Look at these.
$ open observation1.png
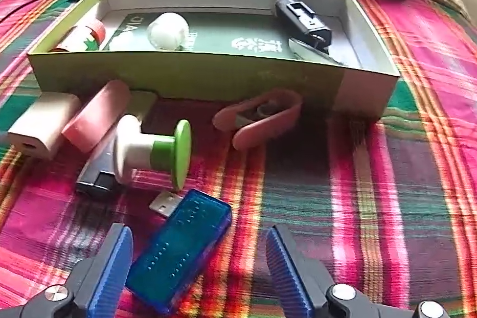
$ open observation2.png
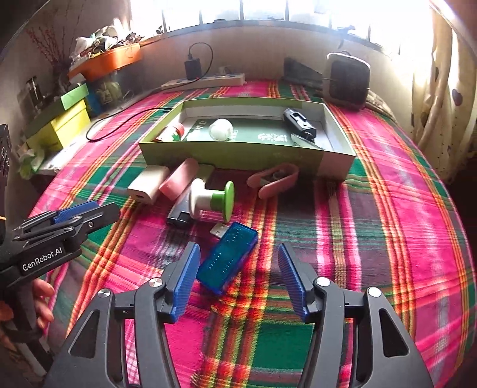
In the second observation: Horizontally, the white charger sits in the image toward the left.
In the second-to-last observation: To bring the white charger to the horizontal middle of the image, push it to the right.
